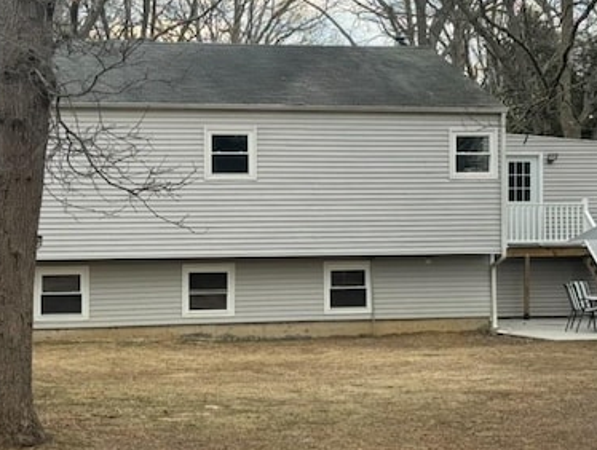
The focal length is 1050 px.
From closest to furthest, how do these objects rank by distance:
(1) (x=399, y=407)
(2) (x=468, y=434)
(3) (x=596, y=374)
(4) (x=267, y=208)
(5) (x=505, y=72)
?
(2) (x=468, y=434), (1) (x=399, y=407), (3) (x=596, y=374), (4) (x=267, y=208), (5) (x=505, y=72)

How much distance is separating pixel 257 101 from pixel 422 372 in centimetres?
776

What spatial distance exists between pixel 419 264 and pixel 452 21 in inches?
425

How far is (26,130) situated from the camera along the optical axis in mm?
8395

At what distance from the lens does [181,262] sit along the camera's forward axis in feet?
67.9

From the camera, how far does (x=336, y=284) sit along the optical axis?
2144cm

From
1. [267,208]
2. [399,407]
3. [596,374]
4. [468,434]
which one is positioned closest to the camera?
[468,434]

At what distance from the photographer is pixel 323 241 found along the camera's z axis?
20575 mm

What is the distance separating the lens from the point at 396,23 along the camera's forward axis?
3246 centimetres

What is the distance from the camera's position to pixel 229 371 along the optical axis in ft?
48.5

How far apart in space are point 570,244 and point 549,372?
8794mm

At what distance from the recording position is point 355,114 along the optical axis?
20593mm

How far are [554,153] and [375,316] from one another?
600 cm

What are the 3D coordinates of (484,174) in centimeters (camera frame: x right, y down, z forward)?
(376, -102, 2119)

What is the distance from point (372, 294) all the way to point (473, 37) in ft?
40.9

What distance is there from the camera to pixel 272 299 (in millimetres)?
21083

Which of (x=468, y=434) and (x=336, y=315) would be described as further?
(x=336, y=315)

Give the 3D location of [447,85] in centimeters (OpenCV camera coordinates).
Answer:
(310, -290, 2177)

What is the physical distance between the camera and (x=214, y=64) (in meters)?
21.7

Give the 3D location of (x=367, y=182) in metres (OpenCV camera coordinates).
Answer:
(1.37, -0.83, 20.65)

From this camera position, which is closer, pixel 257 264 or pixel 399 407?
pixel 399 407

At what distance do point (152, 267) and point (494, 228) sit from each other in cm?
685

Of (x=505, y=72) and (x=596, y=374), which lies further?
(x=505, y=72)
